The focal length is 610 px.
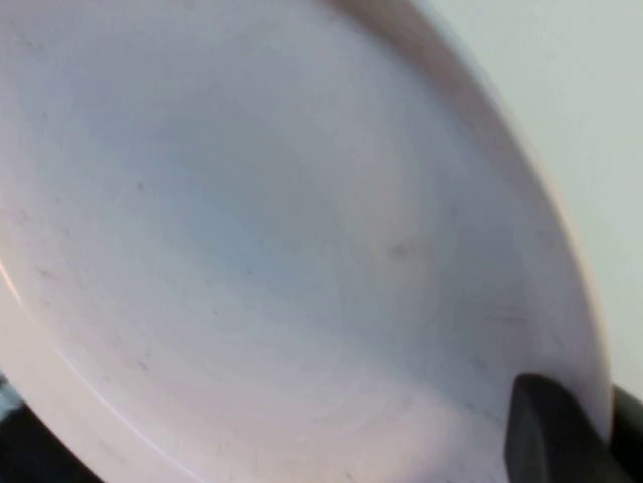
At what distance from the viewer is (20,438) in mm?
434

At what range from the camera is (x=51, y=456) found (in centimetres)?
43.1

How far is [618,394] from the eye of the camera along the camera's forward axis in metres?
0.102

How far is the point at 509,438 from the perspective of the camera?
0.115 meters

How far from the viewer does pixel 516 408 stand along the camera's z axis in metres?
0.110

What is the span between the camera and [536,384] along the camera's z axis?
0.107 metres
